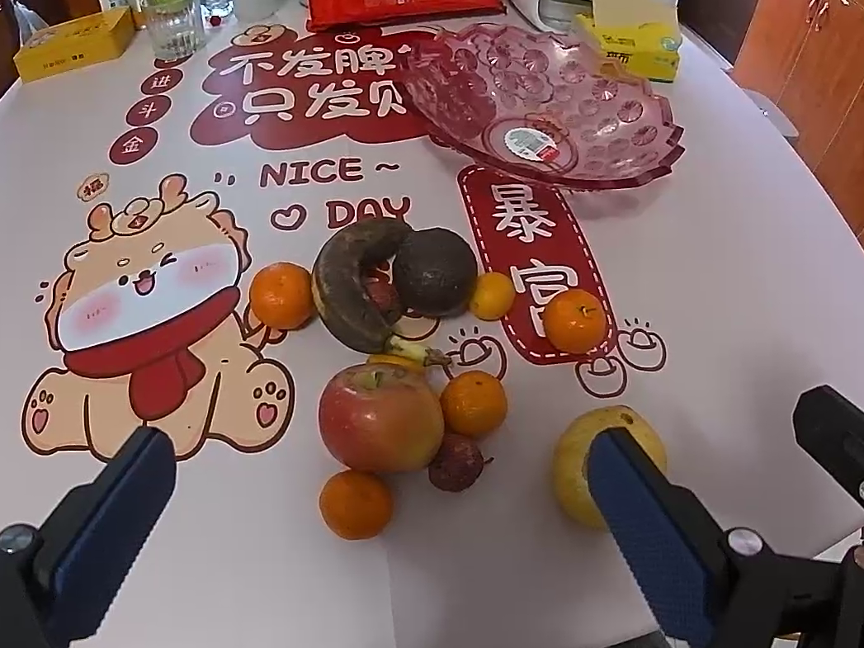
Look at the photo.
**If y coordinates were measured upward from the bottom edge of the photo, which of the red apple or the dark round fruit located at <436, 272> would have the smaller y?**
the red apple

**Is the yellow box located at <75, 45>'s pixel x-coordinate greater than half the image width?**
no

**Which way should the yellow box located at <75, 45> slide to get farther from the centre of the photo, right or left?**
left

